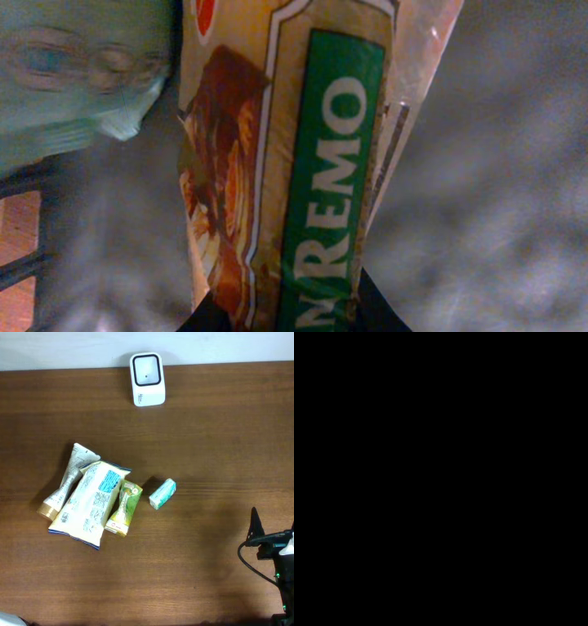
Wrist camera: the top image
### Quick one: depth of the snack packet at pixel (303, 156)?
5.6 centimetres

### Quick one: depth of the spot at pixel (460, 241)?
14.1 centimetres

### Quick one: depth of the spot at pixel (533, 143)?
12.8 centimetres

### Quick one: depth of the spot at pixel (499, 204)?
13.5 centimetres

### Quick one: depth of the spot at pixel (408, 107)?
13.1 centimetres

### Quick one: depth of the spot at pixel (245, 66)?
5.8 centimetres

